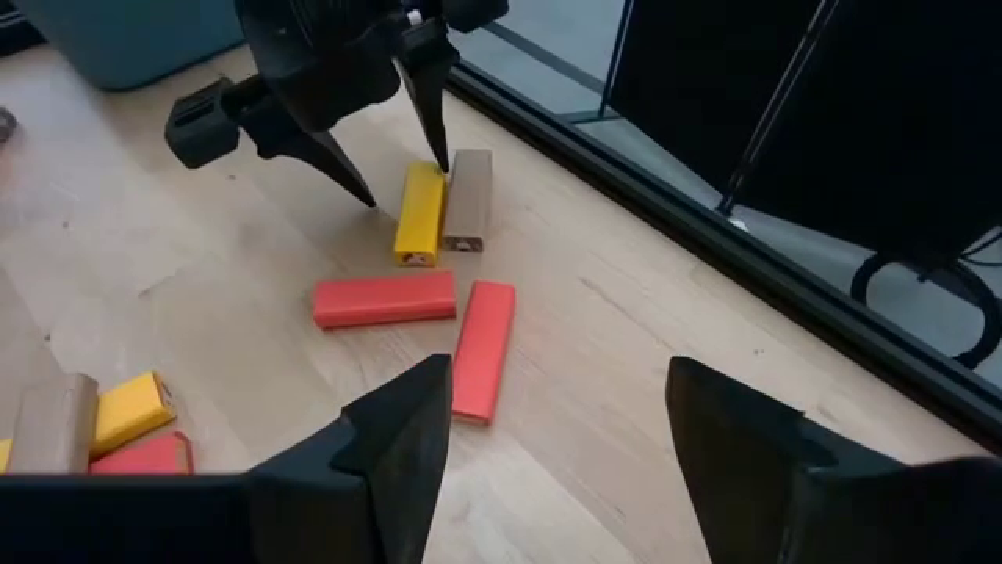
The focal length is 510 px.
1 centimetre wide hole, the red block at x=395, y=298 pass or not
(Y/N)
N.
